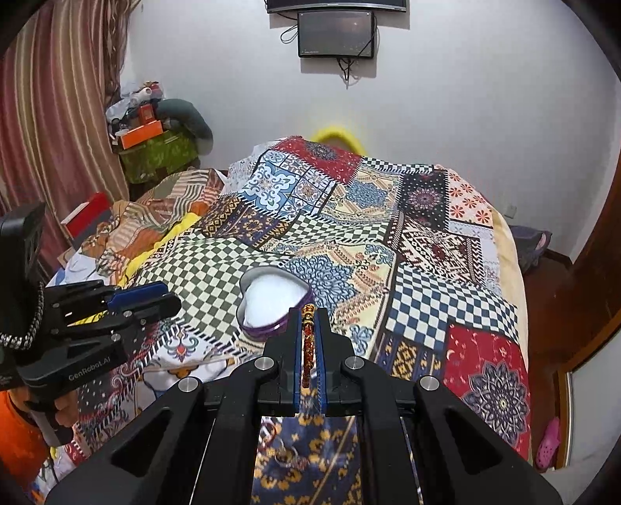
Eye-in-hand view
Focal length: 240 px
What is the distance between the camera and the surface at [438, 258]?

Roughly 40.4 cm

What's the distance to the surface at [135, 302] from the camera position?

Roughly 16.1 cm

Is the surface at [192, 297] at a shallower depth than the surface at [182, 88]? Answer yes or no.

Yes

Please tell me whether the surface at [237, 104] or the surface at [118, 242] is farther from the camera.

The surface at [237, 104]

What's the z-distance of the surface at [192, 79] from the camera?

Roughly 120.7 cm

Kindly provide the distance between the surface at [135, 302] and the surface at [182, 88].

Roughly 182.3 cm

